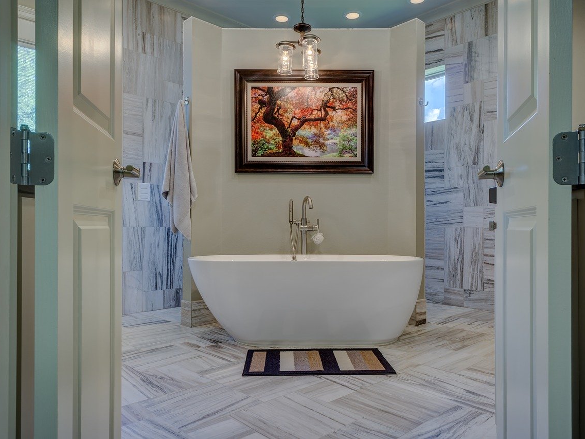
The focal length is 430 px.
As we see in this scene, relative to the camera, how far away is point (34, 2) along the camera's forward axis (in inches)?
28.2

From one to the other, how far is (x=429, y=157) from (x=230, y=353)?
2612 millimetres

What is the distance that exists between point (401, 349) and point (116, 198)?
1955 millimetres

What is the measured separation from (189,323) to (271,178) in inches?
48.6

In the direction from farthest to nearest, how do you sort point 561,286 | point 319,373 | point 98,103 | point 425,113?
point 425,113 > point 319,373 > point 98,103 > point 561,286

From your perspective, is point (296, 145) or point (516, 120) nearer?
point (516, 120)

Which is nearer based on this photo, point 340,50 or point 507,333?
point 507,333

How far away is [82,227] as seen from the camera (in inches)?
33.0

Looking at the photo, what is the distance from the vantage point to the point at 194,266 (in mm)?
2597

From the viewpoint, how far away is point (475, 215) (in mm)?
3642

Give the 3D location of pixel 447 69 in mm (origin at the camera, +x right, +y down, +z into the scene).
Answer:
(1404, -1361, 3820)

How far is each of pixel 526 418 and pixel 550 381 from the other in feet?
0.70

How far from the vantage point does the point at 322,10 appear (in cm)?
391

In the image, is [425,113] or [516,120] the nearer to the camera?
[516,120]

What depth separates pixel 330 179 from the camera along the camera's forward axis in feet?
10.7

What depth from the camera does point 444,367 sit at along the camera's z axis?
86.0 inches

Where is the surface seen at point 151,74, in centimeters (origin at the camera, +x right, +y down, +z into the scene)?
(-119, -123, 366)

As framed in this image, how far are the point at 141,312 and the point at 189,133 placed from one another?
1.56 m

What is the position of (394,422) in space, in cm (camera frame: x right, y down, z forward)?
(38, 75, 156)

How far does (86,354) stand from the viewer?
2.88ft

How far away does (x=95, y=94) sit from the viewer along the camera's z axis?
3.06ft

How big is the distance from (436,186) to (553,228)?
335 cm

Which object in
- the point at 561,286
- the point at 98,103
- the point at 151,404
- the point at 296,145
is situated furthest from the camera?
the point at 296,145
